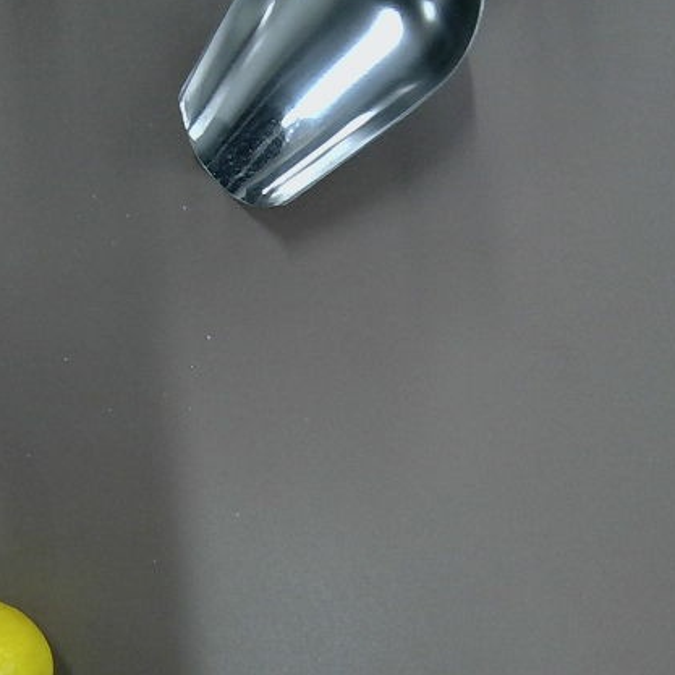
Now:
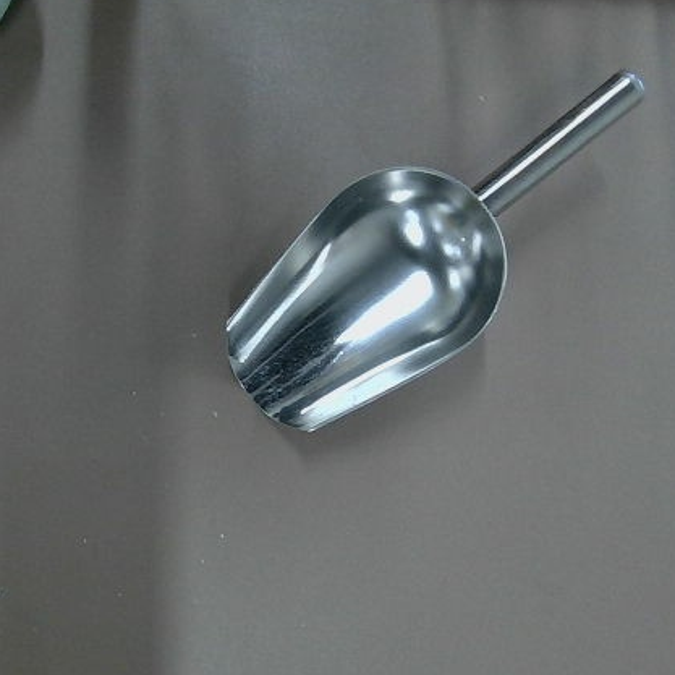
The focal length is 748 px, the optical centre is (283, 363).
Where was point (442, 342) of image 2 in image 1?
[420, 84]
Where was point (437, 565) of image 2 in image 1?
[443, 341]
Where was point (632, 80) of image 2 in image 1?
out of view
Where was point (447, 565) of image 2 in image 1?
[453, 340]
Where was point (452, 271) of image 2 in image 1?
[425, 0]
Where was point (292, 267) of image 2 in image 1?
[241, 25]
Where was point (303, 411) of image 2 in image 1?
[273, 187]
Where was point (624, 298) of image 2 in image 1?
[627, 19]
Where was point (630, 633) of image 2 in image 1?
[660, 389]
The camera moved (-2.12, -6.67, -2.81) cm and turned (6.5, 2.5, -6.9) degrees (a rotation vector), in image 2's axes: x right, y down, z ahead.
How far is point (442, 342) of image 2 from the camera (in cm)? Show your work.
Same point in image 1: (420, 84)
Lens distortion: small
Corrected for the turn = (420, 84) rotated by (-6.5, -2.5, 6.9) degrees = (409, 194)
Shift in y = 194 - 342 = -148 px
Pixels from centre = 194 - 363 = -169 px
Depth = (focal length * move down - pixels from centre * move ahead) / shift = (748 * (-6.67) - (-169) * (-2.81)) / (-148) = (-4989.16 - 474.89) / (-148) = -5464.05 / (-148) = 36.9 cm
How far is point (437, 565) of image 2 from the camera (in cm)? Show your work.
Same point in image 1: (443, 341)
Lens distortion: small
Corrected for the turn = (443, 341) rotated by (-6.5, -2.5, 6.9) degrees = (406, 443)
Shift in y = 443 - 565 = -122 px
Pixels from centre = 443 - 363 = 80 px
Depth = (focal length * move down - pixels from centre * move ahead) / shift = (748 * (-6.67) - 80 * (-2.81)) / (-122) = (-4989.16 - (-224.8)) / (-122) = -4764.36 / (-122) = 39.1 cm
